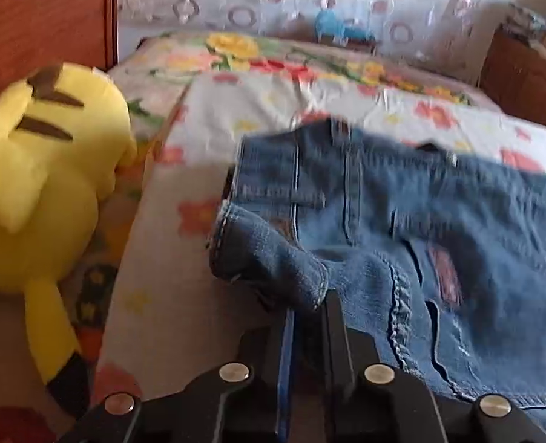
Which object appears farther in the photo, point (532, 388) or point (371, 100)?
point (371, 100)

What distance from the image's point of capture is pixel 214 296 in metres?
0.213

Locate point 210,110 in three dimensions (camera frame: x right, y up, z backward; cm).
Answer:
(-6.5, 11.2, -36.7)

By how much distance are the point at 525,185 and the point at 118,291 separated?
1.146 ft

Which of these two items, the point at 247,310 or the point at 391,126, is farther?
the point at 391,126

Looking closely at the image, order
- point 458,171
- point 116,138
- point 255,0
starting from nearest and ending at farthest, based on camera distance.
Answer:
1. point 458,171
2. point 116,138
3. point 255,0

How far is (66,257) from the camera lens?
0.434 meters

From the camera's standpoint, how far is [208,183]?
286mm

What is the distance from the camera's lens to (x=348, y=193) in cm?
24.2

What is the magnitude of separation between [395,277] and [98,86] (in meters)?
0.542

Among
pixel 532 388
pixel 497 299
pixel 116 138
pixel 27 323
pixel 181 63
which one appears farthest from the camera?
pixel 181 63

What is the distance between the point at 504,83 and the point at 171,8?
6.699 ft

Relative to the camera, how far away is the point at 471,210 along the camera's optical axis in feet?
0.858

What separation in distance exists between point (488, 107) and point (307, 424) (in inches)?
61.68

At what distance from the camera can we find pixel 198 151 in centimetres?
31.4

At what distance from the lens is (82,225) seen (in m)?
0.467

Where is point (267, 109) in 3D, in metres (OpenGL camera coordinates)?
(-0.007, 0.118, -0.383)

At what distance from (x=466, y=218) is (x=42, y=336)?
45.2cm

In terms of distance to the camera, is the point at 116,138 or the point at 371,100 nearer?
the point at 371,100

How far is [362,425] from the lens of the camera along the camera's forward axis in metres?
0.064

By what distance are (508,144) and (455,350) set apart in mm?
387

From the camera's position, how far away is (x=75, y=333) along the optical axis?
15.92 inches

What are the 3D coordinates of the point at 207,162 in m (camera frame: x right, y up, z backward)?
(-0.054, 0.049, -0.305)
